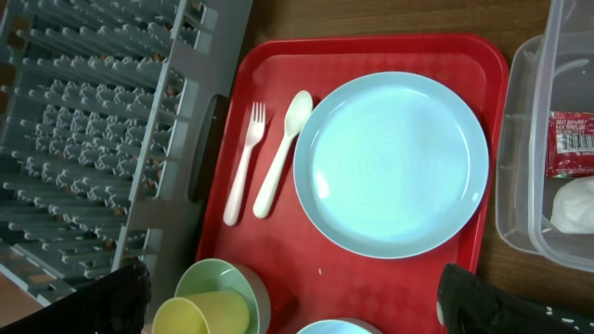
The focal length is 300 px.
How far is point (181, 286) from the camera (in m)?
0.346
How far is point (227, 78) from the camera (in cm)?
41.2
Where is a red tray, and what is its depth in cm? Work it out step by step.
Location: (327, 283)
Opposite edges: (219, 155), (487, 205)
Apparent size = sqrt((487 - 219)**2 + (205 - 155)**2) = 273 px
Actual size ~ 29.9 cm
Distance = focal length * actual size / apparent size = 300 * 29.9 / 273 = 32.9 cm
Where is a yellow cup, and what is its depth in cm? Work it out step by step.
Location: (211, 312)
Opposite edges: (157, 312), (248, 312)
Apparent size = 248 - 157 = 91 px
Actual size ~ 9.5 cm
Distance = focal length * actual size / apparent size = 300 * 9.5 / 91 = 31.3 cm
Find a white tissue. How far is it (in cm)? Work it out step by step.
Location: (572, 219)
Opposite edges: (572, 181), (572, 233)
Apparent size = 233 - 181 = 52 px
Actual size ~ 3.9 cm
Distance = focal length * actual size / apparent size = 300 * 3.9 / 52 = 22.5 cm
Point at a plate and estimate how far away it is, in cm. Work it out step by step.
Location: (391, 163)
Opposite edges: (294, 165), (487, 165)
Apparent size = 487 - 294 = 193 px
Actual size ~ 18.3 cm
Distance = focal length * actual size / apparent size = 300 * 18.3 / 193 = 28.4 cm
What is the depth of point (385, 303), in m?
0.292
